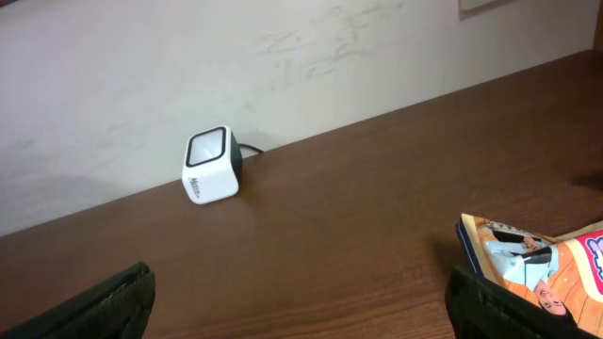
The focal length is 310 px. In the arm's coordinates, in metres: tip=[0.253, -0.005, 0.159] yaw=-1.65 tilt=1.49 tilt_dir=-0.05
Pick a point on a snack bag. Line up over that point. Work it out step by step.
Snack bag: pixel (543, 266)
Where the gripper would land: below the image
Error right in the image ~ 0.127 m
Error up in the image ~ 0.076 m
Image right, in the arm's axes = (cos(yaw), sin(yaw)) = (cos(-1.65), sin(-1.65)) = (-0.079, -0.997)
Image up, in the arm's axes = (-sin(yaw), cos(yaw)) = (0.997, -0.079)
Move = error right * image right + error up * image up = 0.127 * (-0.079, -0.997) + 0.076 * (0.997, -0.079) = (0.066, -0.133) m
Target = tip + move = (0.253, -0.005) + (0.066, -0.133) = (0.319, -0.138) m
Length of the move = sqrt(0.066**2 + (-0.133)**2) = 0.148 m
Lined up before the move (within 0.02 m)? 0.148 >= 0.02, so no
